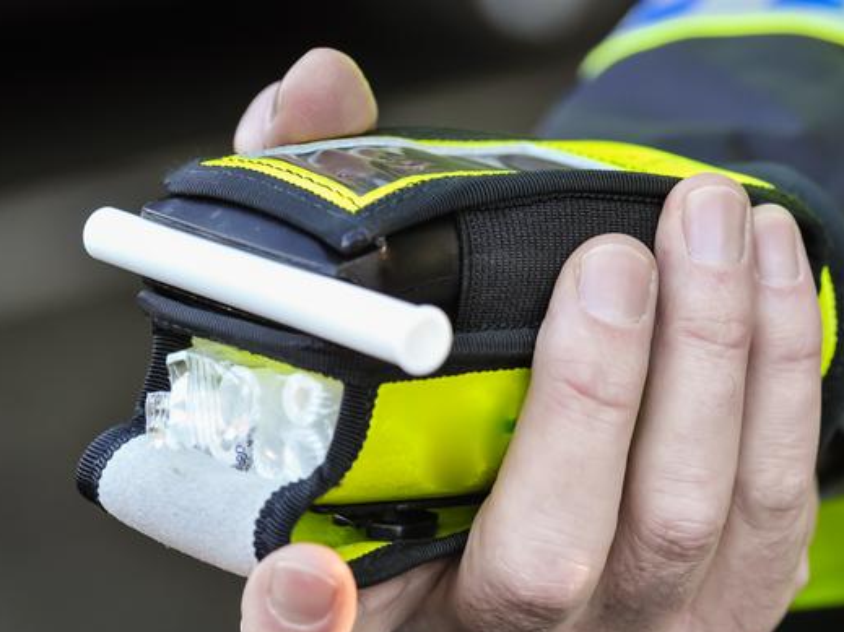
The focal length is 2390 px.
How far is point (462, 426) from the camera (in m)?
0.445
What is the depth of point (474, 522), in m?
0.464
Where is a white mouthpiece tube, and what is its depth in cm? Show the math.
Position in the image: (274, 291)
Endpoints: (85, 226), (449, 350)
Size in pixels = √((449 - 85)² + (350 - 226)²) = 385 px
Actual size ≈ 6.6 cm
Depth = focal length · actual size / size in pixels = 2390 · 6.6 / 385 = 41.0 cm
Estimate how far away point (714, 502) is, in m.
0.475
